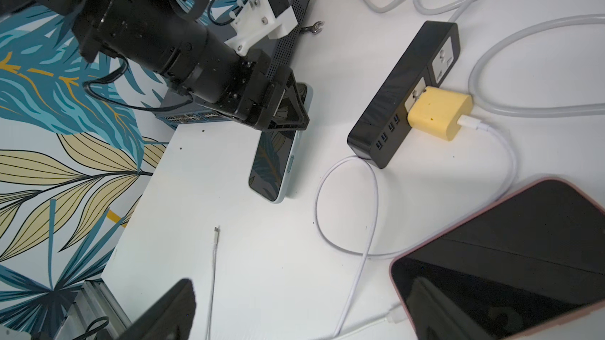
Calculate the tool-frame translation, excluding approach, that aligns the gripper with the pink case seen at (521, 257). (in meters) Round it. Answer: 0.16 meters to the right / 0.05 meters down
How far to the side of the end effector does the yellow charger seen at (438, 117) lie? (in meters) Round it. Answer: 0.13 meters to the right
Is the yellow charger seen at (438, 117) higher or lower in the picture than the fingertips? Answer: Higher
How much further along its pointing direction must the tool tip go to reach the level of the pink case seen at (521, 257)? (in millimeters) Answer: ~63 millimeters
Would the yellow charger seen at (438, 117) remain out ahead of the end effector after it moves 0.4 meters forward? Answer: No
